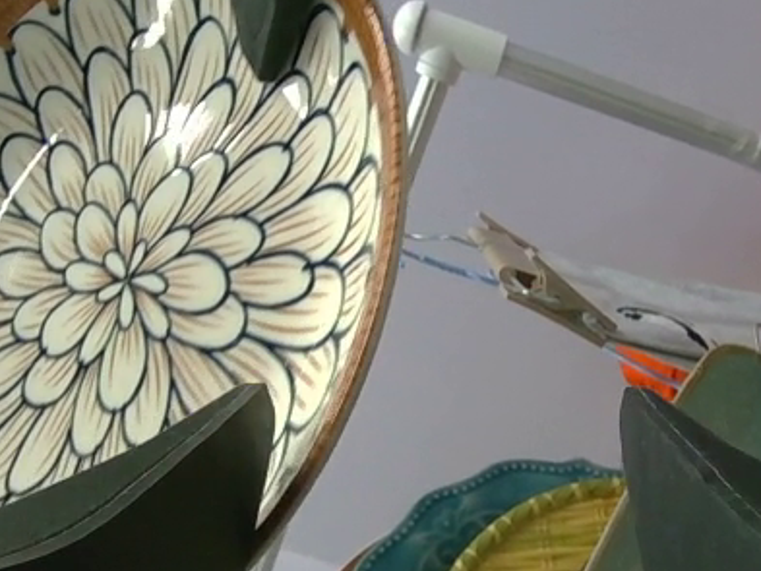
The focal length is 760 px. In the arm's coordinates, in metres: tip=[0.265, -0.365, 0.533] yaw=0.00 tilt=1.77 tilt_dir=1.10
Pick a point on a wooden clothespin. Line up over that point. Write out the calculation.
Wooden clothespin: at (545, 283)
Where the gripper would land: (449, 397)
Offset right in the picture ≈ -0.029 m, ignoring height (the point only appears right of the landing spot because of the viewpoint)
Offset up in the picture ≈ 0.199 m
Picture right, in the arm's axes = (cos(yaw), sin(yaw)) = (cos(0.00), sin(0.00)) = (1.000, 0.000)
Picture up, in the arm's axes = (-sin(yaw), cos(yaw)) = (0.000, 1.000)
Move = offset right × picture right + offset up × picture up = -0.029 × (1.000, 0.000) + 0.199 × (0.000, 1.000) = (-0.029, 0.199) m
Target = tip + move = (0.265, -0.365) + (-0.029, 0.199) = (0.236, -0.166) m
Length of the move = √((-0.029)² + 0.199²) = 0.201 m
Lined up to begin with (within 0.02 m)? 0.201 ≥ 0.02, so no
